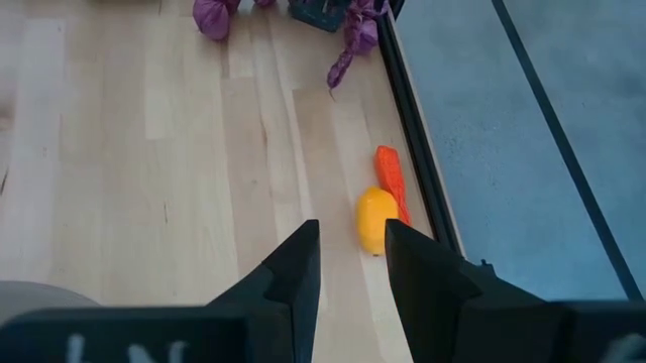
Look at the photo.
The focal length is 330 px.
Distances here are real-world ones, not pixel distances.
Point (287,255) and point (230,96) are 15.6 in apart.
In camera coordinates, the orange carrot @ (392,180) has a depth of 15.7 in.
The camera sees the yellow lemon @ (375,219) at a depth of 14.5 in.
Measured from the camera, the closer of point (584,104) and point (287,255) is point (287,255).
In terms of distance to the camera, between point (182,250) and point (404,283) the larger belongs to point (182,250).
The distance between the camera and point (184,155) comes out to 15.7 in.
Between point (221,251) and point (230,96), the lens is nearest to point (221,251).
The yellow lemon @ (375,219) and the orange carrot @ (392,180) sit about 2.3 in from each other.
